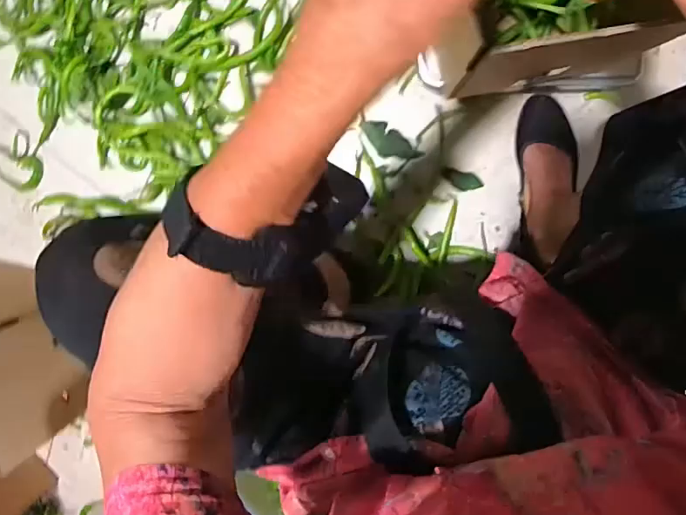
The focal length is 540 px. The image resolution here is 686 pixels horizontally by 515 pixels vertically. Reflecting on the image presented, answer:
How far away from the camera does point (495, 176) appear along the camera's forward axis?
27.98 inches

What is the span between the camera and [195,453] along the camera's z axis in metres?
0.266

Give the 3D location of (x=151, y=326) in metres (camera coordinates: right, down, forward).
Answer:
(-0.093, 0.036, 0.250)

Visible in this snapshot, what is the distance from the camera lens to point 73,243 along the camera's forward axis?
375mm

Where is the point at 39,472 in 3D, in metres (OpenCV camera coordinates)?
(-0.644, 0.488, 0.948)

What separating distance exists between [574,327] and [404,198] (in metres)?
0.368

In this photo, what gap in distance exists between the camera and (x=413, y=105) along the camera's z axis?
0.707m

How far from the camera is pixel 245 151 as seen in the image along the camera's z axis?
209mm

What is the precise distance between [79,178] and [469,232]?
62.3cm

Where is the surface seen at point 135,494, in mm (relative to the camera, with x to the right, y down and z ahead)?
(-103, 122, 235)

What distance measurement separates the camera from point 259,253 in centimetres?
24.0

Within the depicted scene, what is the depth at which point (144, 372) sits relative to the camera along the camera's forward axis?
262 mm

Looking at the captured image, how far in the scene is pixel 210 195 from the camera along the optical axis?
0.220 m

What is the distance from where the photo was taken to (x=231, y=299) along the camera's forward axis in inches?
9.89

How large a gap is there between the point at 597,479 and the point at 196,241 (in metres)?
0.248
